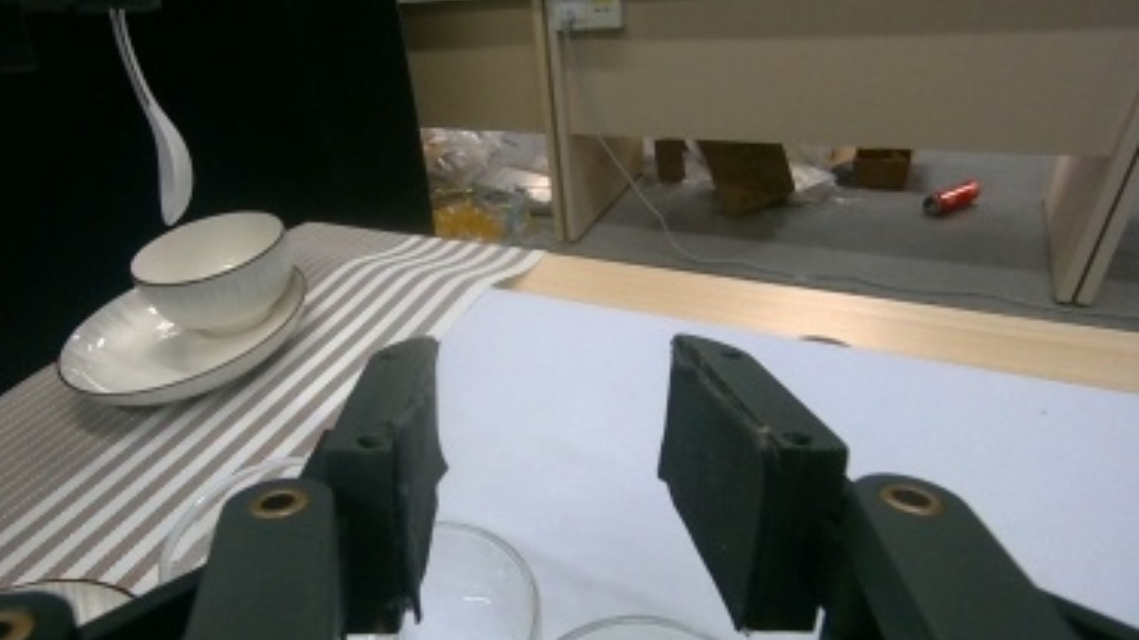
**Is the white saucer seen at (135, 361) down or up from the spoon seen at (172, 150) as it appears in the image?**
down

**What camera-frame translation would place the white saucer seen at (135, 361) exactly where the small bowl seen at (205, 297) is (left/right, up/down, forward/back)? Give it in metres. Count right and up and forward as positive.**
[0.072, 0.046, -0.043]

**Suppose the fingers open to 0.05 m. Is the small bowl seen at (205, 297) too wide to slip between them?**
yes

